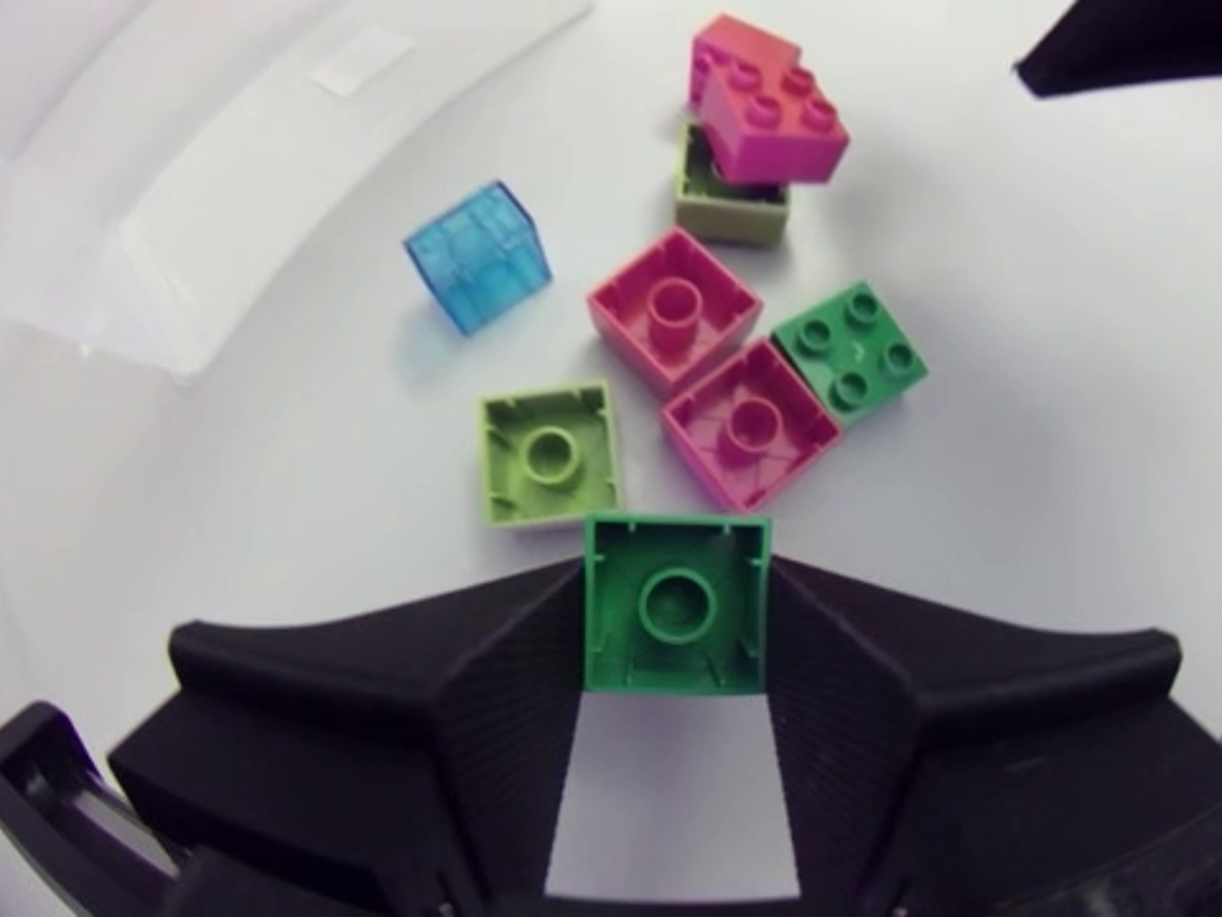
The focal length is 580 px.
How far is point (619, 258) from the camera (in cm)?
16.8
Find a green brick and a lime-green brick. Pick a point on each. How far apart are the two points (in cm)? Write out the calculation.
Green brick: pixel (673, 564), depth ≈ 9.7 cm
Lime-green brick: pixel (548, 429), depth ≈ 13.2 cm
Offset in the image plane ≈ 3.7 cm
Depth offset = 13.2 − 9.7 = 3.5 cm
Distance = √(offset in the image plane² + depth offset²) = √(3.7² + 3.5²) = 5.1 cm
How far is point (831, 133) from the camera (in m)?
0.14
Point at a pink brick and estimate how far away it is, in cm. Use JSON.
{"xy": [752, 429], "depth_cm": 13.9}
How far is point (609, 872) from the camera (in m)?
0.12
